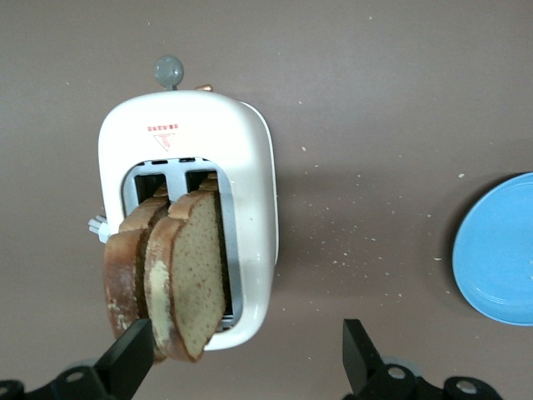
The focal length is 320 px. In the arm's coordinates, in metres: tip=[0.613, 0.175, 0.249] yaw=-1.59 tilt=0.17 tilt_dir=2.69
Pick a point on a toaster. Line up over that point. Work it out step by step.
Toaster: at (172, 137)
Spot straight below the gripper: (265, 248)
Error right in the image ≈ -0.066 m
Error up in the image ≈ 0.093 m
Image right, in the arm's axes = (cos(yaw), sin(yaw)) = (cos(-1.59), sin(-1.59)) = (-0.019, -1.000)
Image up, in the arm's axes = (-sin(yaw), cos(yaw)) = (1.000, -0.019)
Move = error right · image right + error up · image up = -0.066 · (-0.019, -1.000) + 0.093 · (1.000, -0.019) = (0.094, 0.064) m
Goal = tip + move = (0.613, 0.175) + (0.094, 0.064) = (0.707, 0.239) m
Length of the move = √(0.094² + 0.064²) = 0.114 m
Lined up to begin with (within 0.02 m)? 0.114 ≥ 0.02, so no
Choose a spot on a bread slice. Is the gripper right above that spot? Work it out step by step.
Bread slice: at (184, 291)
Spot straight below the gripper: (265, 248)
Error right in the image ≈ -0.045 m
Error up in the image ≈ 0.000 m
Image right, in the arm's axes = (cos(yaw), sin(yaw)) = (cos(-1.59), sin(-1.59)) = (-0.019, -1.000)
Image up, in the arm's axes = (-sin(yaw), cos(yaw)) = (1.000, -0.019)
Move = error right · image right + error up · image up = -0.045 · (-0.019, -1.000) + 0.000 · (1.000, -0.019) = (0.001, 0.045) m
Goal = tip + move = (0.613, 0.175) + (0.001, 0.045) = (0.614, 0.220) m
Length of the move = √(0.001² + 0.045²) = 0.045 m
Lined up (within 0.02 m)? 0.045 ≥ 0.02, so no
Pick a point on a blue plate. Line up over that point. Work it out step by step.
Blue plate: at (493, 247)
Spot straight below the gripper: (265, 248)
Error right in the image ≈ 0.274 m
Error up in the image ≈ -0.058 m
Image right, in the arm's axes = (cos(yaw), sin(yaw)) = (cos(-1.59), sin(-1.59)) = (-0.019, -1.000)
Image up, in the arm's axes = (-sin(yaw), cos(yaw)) = (1.000, -0.019)
Move = error right · image right + error up · image up = 0.274 · (-0.019, -1.000) + (-0.058) · (1.000, -0.019) = (-0.063, -0.273) m
Goal = tip + move = (0.613, 0.175) + (-0.063, -0.273) = (0.550, -0.098) m
Length of the move = √((-0.063)² + (-0.273)²) = 0.280 m
Lined up to begin with (within 0.02 m)? 0.280 ≥ 0.02, so no
